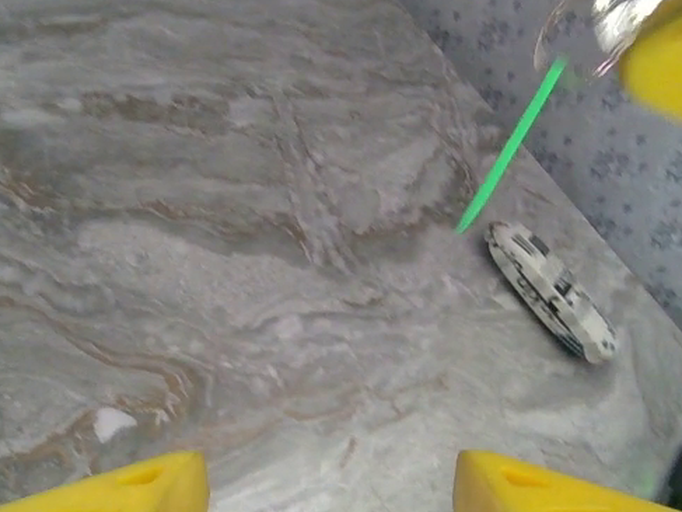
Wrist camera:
Measured from the camera, the spot at pixel (6, 455) sits behind the spot at pixel (635, 3) by 12.8 centimetres.
The spot at pixel (116, 320) is at a depth of 32.5 centimetres.
The camera is separated from the spot at pixel (6, 385) by 27.8 centimetres.
The distance from the camera to the spot at pixel (88, 194) is 36.1 centimetres.
Measured in 3D, the distance from the spot at pixel (88, 194) to the spot at pixel (580, 176) is 61.9 centimetres.
For the spot at pixel (650, 86) versus the spot at pixel (580, 176), the deeper object is the spot at pixel (580, 176).
